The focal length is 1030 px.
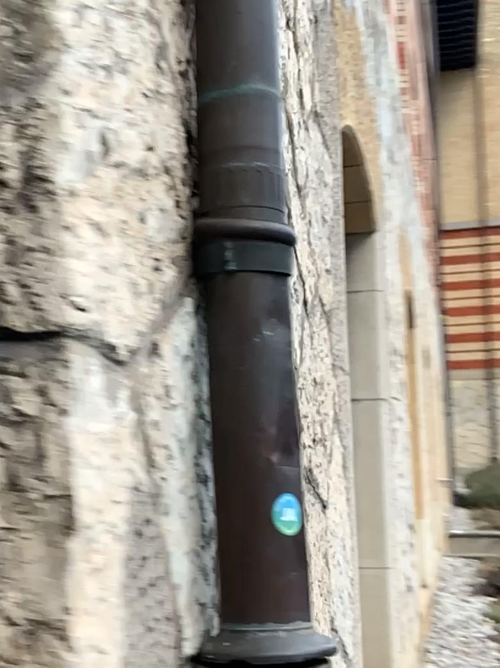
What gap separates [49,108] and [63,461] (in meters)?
0.30

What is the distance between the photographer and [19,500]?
82 centimetres

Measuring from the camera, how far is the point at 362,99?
3768 millimetres

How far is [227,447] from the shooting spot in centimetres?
113

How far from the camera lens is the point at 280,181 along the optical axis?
3.87 ft

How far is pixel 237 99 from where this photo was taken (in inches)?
45.8

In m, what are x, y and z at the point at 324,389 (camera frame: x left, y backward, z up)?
(-0.18, -2.59, -0.14)

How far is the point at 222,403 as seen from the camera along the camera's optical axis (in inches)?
44.6

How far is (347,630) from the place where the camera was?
8.47 feet

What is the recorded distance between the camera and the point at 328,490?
2.49 meters

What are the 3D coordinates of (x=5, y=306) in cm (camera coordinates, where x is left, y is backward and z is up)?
(20, -83, 2)

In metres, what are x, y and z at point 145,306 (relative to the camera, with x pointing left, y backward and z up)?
(0.10, -1.02, 0.03)

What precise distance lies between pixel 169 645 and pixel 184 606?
47 mm

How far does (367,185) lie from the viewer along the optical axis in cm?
378
